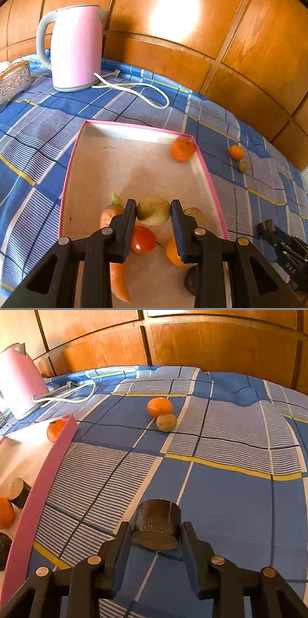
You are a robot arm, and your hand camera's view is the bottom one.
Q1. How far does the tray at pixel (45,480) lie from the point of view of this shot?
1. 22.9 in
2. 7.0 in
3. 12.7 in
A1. 2.

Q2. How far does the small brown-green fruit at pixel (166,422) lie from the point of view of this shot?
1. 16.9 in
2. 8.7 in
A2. 2.

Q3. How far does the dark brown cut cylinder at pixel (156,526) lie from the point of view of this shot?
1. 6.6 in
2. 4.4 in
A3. 2.

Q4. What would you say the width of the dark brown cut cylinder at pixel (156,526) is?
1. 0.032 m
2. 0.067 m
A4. 1.

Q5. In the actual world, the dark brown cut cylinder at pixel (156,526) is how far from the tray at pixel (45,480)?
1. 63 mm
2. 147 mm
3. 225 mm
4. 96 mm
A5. 2.

